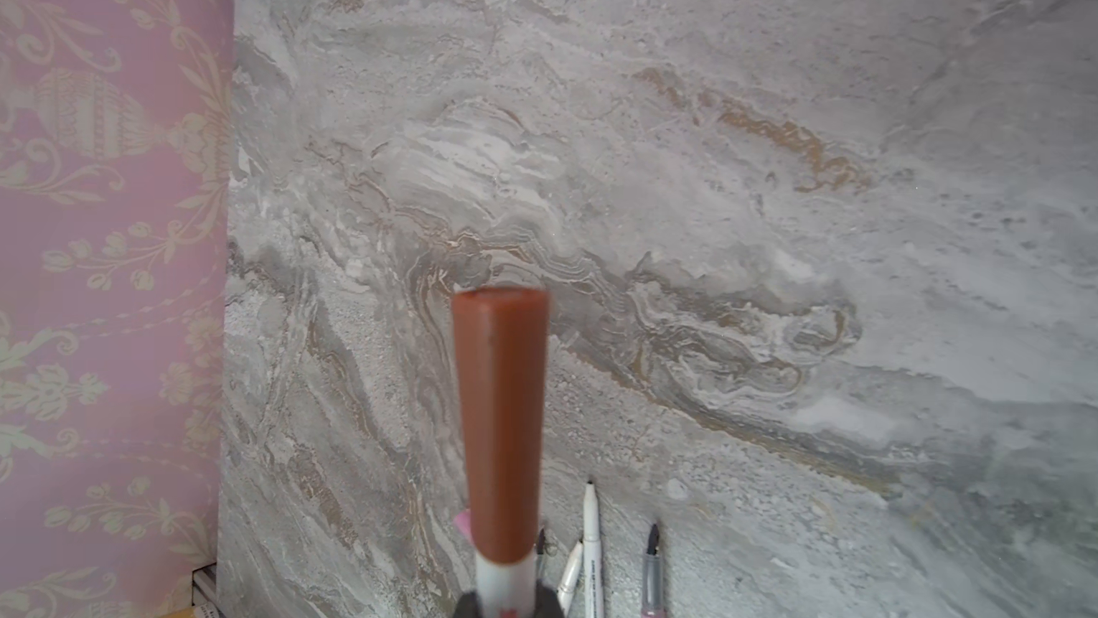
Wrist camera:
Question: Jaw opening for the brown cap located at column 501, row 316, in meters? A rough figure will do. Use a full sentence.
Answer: For the brown cap located at column 501, row 316, the width is 0.01 meters.

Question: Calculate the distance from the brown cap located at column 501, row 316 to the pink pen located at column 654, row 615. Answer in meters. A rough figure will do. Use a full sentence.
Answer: Taking depth into account, the brown cap located at column 501, row 316 and the pink pen located at column 654, row 615 are 0.25 meters apart.

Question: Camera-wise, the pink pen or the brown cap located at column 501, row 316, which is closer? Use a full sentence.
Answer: Of the pink pen and the brown cap located at column 501, row 316, nearest the camera position is the brown cap.

